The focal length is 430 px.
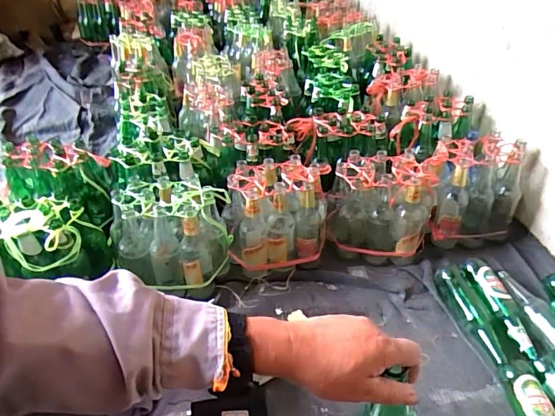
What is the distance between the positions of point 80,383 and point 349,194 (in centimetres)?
92.3

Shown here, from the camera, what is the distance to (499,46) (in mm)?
1230

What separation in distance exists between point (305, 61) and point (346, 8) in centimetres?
48.3

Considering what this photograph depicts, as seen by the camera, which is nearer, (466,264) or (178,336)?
(178,336)

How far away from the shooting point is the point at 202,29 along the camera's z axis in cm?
179.7

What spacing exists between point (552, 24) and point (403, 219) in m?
0.601

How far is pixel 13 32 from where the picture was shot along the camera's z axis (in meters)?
2.220

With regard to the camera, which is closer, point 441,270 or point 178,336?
point 178,336

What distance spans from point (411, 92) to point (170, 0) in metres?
1.275

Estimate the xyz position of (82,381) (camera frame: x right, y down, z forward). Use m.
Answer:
(-0.158, 0.141, 0.351)

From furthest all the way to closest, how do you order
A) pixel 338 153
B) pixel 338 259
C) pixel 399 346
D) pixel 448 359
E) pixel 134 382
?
pixel 338 153 > pixel 338 259 > pixel 448 359 > pixel 399 346 > pixel 134 382

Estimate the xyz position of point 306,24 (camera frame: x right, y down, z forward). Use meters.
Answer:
(0.119, -0.745, 1.761)

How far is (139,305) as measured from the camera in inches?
15.00

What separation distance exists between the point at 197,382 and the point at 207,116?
1.101 m

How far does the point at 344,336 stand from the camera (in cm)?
41.4

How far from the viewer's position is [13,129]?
1.717m

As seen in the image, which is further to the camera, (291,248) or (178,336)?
(291,248)

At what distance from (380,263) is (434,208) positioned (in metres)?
0.218

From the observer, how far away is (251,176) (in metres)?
1.090

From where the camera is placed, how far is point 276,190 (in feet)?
3.428

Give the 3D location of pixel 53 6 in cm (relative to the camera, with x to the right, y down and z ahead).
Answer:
(-113.6, -101.9, 219.4)

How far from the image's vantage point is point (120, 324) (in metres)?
0.364

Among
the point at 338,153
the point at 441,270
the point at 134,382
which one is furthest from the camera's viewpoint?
the point at 338,153
